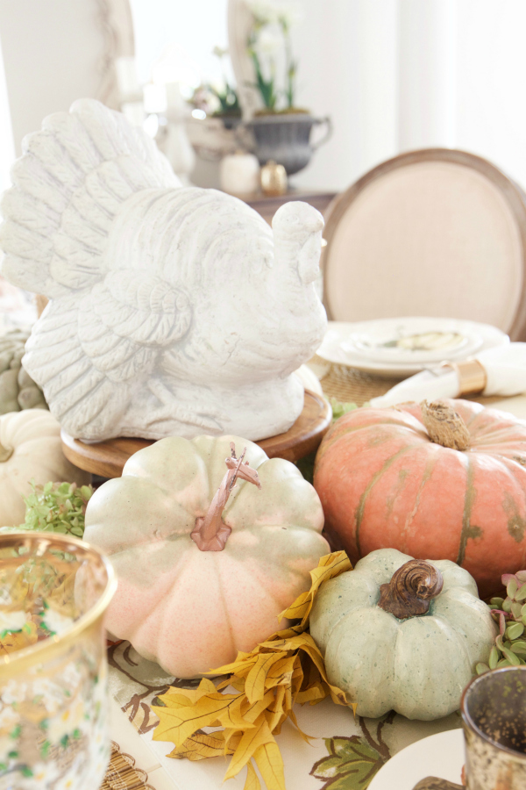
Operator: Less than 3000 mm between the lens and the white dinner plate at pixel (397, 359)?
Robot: yes
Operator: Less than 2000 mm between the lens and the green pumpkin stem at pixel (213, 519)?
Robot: yes
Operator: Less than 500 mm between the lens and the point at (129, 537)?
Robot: no
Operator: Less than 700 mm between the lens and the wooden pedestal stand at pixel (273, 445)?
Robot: no
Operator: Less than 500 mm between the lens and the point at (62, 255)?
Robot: no
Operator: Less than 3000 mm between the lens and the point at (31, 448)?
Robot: yes
